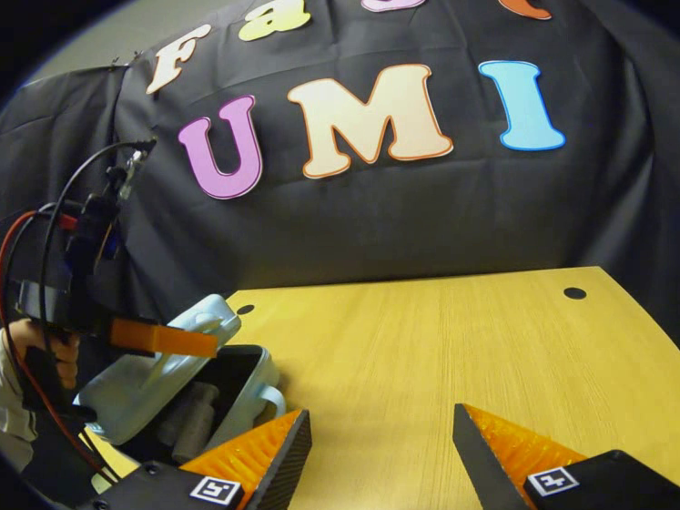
[request] Which object, the spot at x=137, y=233 or the spot at x=527, y=164, has more distance to the camera? Use a full sentence.
[reply] Between the spot at x=137, y=233 and the spot at x=527, y=164, the more distant from the lens is the spot at x=137, y=233.
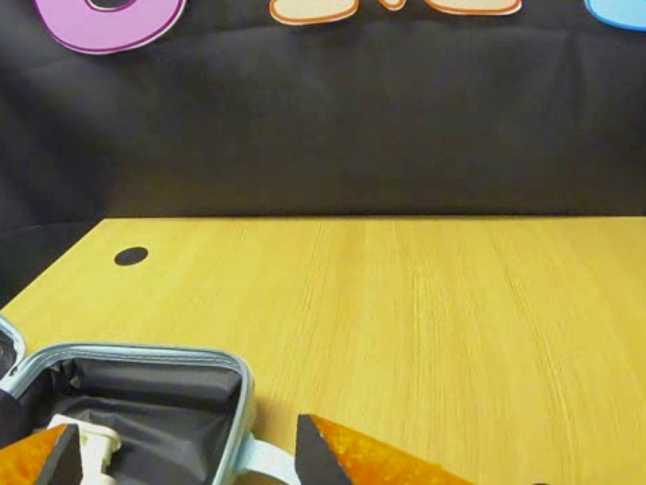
[request] Which object, the spot at x=55, y=133 or the spot at x=33, y=481, has more distance to the camera? Use a full sentence.
[reply] Between the spot at x=55, y=133 and the spot at x=33, y=481, the more distant from the lens is the spot at x=55, y=133.
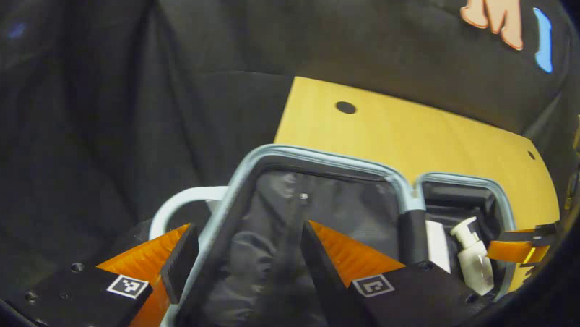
[request] Which object, the spot at x=292, y=43 or the spot at x=279, y=305, has more distance to the camera? Use a full sentence.
[reply] Between the spot at x=292, y=43 and the spot at x=279, y=305, the more distant from the lens is the spot at x=292, y=43.
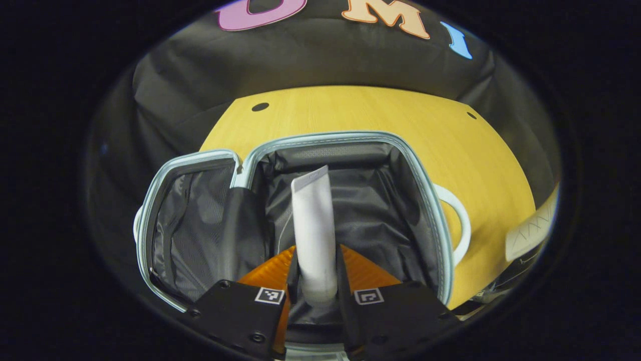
[request] Which object, the spot at x=220, y=114 or the spot at x=227, y=176, has more distance to the camera? Use a full sentence.
[reply] Between the spot at x=220, y=114 and the spot at x=227, y=176, the more distant from the lens is the spot at x=220, y=114.
